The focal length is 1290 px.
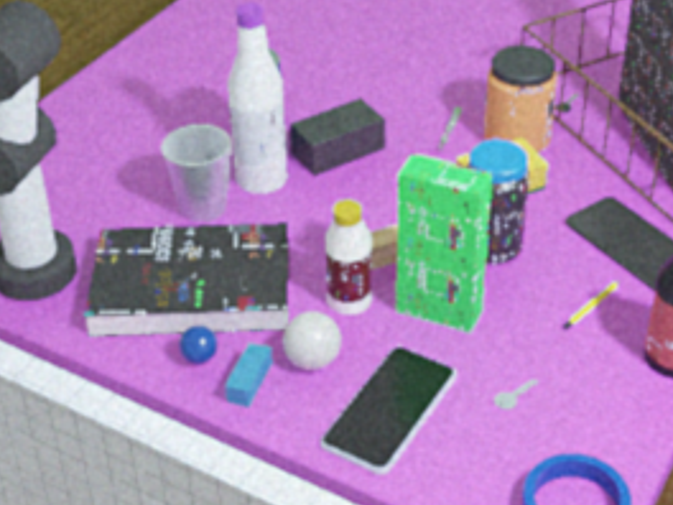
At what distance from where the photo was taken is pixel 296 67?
68.15 inches

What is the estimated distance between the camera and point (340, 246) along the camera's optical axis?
1.310 meters

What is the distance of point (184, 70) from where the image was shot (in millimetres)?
1731

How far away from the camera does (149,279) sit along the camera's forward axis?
1.371m

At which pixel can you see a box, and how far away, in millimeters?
(337, 136), 1529 millimeters

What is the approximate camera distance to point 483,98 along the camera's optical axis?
1.667 meters

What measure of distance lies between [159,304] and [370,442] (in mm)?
274

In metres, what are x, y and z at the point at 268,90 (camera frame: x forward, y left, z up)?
(1.438, 0.076, 0.181)

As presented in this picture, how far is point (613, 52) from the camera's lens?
1746 millimetres

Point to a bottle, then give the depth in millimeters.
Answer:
[256, 108], 1447 millimeters

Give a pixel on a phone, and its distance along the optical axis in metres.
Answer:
(623, 238), 1.437 metres

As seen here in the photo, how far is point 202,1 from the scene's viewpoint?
1.871 metres

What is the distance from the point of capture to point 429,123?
5.334 feet

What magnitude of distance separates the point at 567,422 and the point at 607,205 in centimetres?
33.2

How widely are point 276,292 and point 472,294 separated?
0.205 m

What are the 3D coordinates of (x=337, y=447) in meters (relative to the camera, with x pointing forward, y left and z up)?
(1.220, -0.001, -0.181)
